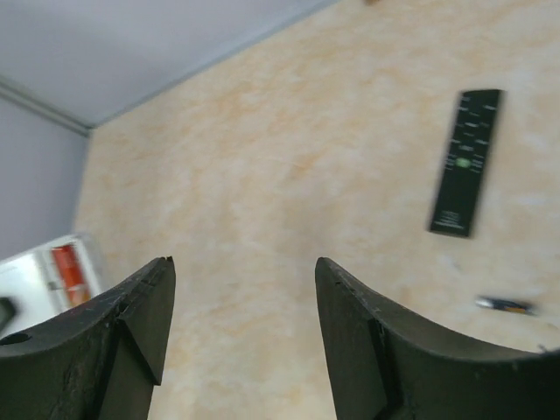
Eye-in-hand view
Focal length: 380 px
<question>How far does the camera sit from point 7,353? (in centimeters)</question>
<answer>Around 5.4 cm</answer>
<question>Estimate the real-world distance between point 277,99 and point 30,201. (in centimeters)</question>
<answer>Around 59.5 cm</answer>
<question>From where this photo was taken, how far away is point 420,312? (in centimeters)</question>
<answer>Around 37.0 cm</answer>
<question>Next, the distance between point 402,107 and point 516,374. (in centimeters)</question>
<answer>Around 44.1 cm</answer>
<question>Which of the two, point 516,374 or point 402,107, is further from the camera?</question>
<answer>Point 402,107</answer>
<question>the depth at point 220,256? (in centimeters)</question>
<answer>Around 52.8 cm</answer>
